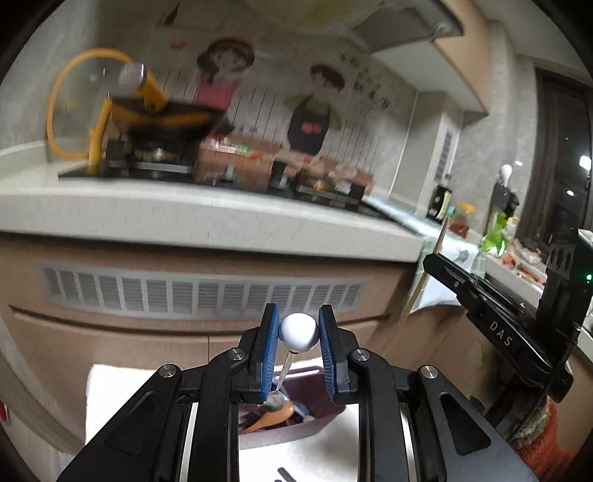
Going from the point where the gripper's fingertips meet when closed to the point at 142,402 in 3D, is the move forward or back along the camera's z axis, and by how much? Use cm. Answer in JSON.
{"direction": "back", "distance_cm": 8.5}

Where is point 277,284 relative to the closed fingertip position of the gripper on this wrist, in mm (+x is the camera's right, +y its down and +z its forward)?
(-30, 17, 209)

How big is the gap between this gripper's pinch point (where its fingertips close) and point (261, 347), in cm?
5.1

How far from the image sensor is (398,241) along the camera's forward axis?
374mm

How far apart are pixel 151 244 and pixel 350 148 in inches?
35.01

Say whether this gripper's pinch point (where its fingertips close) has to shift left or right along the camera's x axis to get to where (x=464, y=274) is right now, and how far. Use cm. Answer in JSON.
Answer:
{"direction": "right", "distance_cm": 13.0}

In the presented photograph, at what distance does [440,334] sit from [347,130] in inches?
36.67

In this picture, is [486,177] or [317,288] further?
[486,177]

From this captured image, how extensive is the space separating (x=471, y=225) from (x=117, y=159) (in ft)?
4.222

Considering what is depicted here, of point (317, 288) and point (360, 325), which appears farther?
point (360, 325)

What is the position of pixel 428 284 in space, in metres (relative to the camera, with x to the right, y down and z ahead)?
(0.319, 0.083, 0.484)

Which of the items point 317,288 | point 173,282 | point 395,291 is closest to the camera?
point 173,282

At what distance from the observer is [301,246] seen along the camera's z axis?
296mm

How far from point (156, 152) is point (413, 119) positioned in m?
1.151

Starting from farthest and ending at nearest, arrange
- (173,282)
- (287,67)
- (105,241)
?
(287,67)
(173,282)
(105,241)

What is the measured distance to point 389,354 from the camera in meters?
0.650

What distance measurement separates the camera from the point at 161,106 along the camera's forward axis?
0.280 m

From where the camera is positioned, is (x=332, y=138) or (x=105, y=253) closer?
(x=105, y=253)

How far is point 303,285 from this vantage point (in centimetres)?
36.2

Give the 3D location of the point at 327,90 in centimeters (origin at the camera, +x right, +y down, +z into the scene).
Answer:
(11.7, -63.7, 73.8)

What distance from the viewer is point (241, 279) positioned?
0.310 metres

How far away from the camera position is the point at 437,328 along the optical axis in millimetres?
759

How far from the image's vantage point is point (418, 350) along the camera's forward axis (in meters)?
0.776

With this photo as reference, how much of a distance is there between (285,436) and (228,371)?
0.951 feet

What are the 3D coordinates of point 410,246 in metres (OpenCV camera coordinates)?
(0.214, -0.008, 0.396)

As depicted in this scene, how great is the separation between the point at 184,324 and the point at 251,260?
0.148 m

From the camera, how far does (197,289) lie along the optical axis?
28.8 cm
